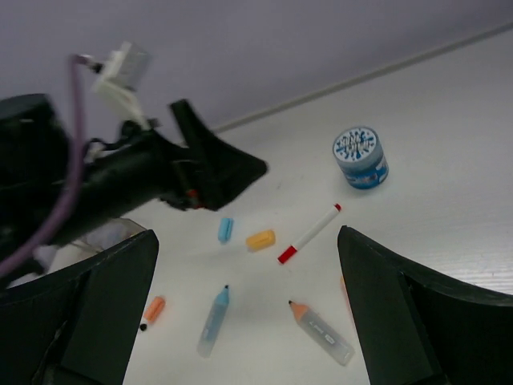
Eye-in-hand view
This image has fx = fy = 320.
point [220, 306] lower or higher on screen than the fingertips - Lower
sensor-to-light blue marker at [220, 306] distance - 0.48 meters
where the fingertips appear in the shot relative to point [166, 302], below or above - Above
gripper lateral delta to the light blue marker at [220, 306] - Left: 0.05 meters
